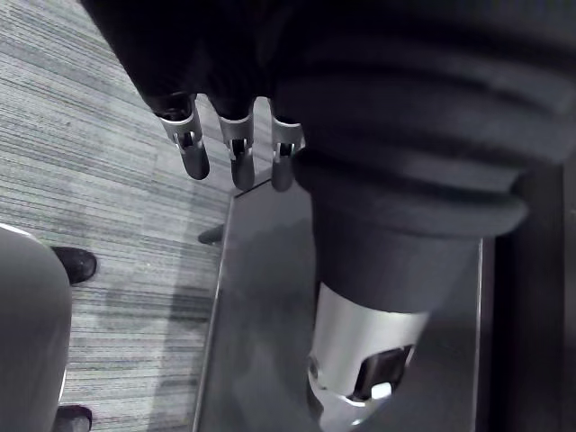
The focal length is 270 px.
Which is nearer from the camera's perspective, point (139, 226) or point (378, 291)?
point (378, 291)

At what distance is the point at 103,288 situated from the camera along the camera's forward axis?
50.5 centimetres

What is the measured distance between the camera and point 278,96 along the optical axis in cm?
6.0

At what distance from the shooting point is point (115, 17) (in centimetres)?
5.5

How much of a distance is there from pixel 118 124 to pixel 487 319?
652mm

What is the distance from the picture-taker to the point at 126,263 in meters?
0.528

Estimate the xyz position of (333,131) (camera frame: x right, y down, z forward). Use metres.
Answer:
(0.007, -0.018, 0.054)

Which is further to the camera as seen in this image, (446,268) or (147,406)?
(147,406)

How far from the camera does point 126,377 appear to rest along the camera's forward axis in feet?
1.683

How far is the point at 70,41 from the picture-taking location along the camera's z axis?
19.88 inches

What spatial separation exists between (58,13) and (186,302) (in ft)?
2.006

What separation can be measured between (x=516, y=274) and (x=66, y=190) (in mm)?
639

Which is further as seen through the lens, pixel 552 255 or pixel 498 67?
pixel 552 255

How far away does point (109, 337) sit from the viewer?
50.3 cm

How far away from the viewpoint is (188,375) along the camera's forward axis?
22.64 inches

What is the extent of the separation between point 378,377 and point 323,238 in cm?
4.2

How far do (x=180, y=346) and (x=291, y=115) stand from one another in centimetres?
63.1

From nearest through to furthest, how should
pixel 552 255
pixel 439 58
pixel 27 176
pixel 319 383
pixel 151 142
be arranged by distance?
1. pixel 439 58
2. pixel 319 383
3. pixel 552 255
4. pixel 27 176
5. pixel 151 142

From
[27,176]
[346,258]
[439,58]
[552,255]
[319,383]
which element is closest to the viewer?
[439,58]

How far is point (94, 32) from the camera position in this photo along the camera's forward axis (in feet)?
1.732

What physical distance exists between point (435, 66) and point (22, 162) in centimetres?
65.1

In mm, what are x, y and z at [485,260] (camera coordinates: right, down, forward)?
(99, 19, 141)

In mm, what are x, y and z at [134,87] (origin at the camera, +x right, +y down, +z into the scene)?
(-332, -281, 557)
